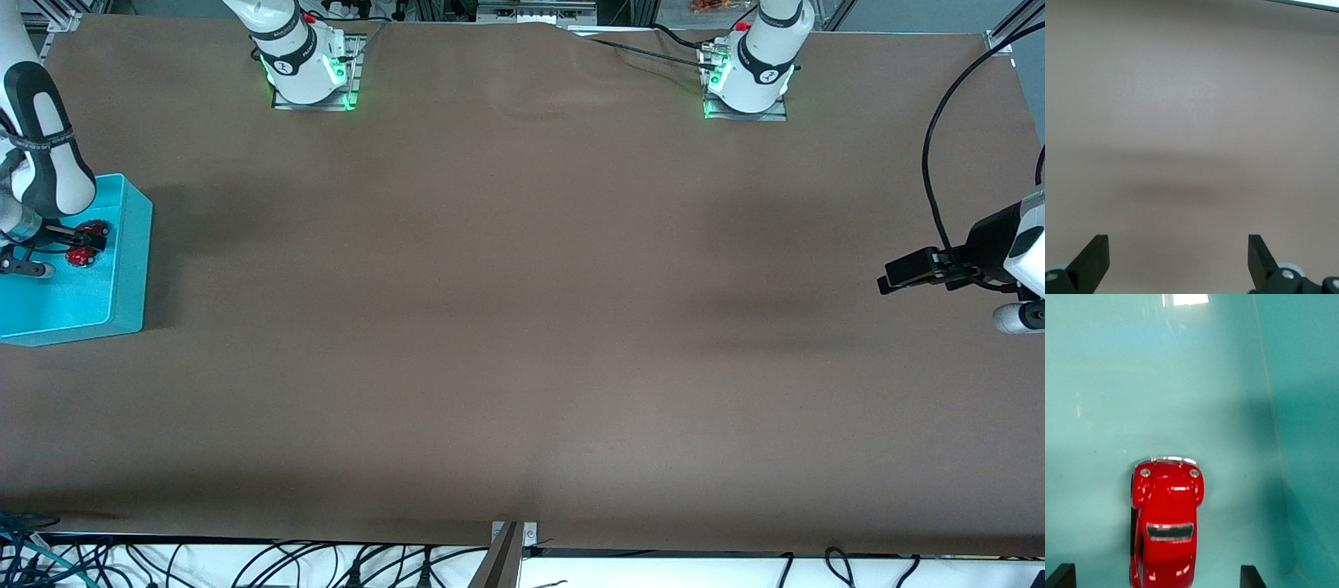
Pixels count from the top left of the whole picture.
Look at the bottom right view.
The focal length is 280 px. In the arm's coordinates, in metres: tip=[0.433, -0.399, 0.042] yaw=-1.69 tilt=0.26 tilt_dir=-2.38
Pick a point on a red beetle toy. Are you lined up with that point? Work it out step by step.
Red beetle toy: pixel (1165, 533)
Spot straight below the gripper: (1157, 560)
Offset right in the image ≈ 0.005 m
Offset up in the image ≈ 0.017 m
Image right, in the arm's axes = (cos(yaw), sin(yaw)) = (cos(-1.69), sin(-1.69)) = (-0.119, -0.993)
Image up, in the arm's axes = (-sin(yaw), cos(yaw)) = (0.993, -0.119)
Move = offset right · image right + offset up · image up = 0.005 · (-0.119, -0.993) + 0.017 · (0.993, -0.119) = (0.016, -0.007) m
Target = tip + move = (0.433, -0.399) + (0.016, -0.007) = (0.449, -0.406) m
Length of the move = √(0.016² + (-0.007)²) = 0.017 m
Lined up (within 0.02 m)? 0.017 < 0.02, so yes
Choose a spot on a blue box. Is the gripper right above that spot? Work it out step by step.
Blue box: pixel (1053, 404)
Spot straight below the gripper: (1157, 560)
Offset right in the image ≈ -0.056 m
Offset up in the image ≈ 0.095 m
Image right, in the arm's axes = (cos(yaw), sin(yaw)) = (cos(-1.69), sin(-1.69)) = (-0.119, -0.993)
Image up, in the arm's axes = (-sin(yaw), cos(yaw)) = (0.993, -0.119)
Move = offset right · image right + offset up · image up = -0.056 · (-0.119, -0.993) + 0.095 · (0.993, -0.119) = (0.101, 0.044) m
Target = tip + move = (0.433, -0.399) + (0.101, 0.044) = (0.534, -0.355) m
Length of the move = √(0.101² + 0.044²) = 0.110 m
Lined up (within 0.02 m)? 0.110 ≥ 0.02, so no
